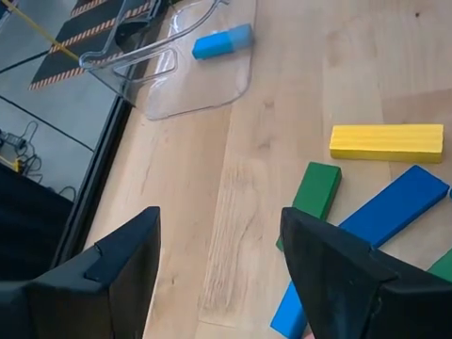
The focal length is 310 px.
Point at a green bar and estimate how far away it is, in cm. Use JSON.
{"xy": [319, 184], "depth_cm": 23.3}
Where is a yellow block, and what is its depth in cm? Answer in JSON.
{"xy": [391, 142], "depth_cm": 22.1}
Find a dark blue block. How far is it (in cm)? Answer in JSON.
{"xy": [418, 189], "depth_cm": 20.0}
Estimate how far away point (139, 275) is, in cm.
7.9
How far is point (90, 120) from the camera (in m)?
2.114
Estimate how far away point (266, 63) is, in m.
0.343
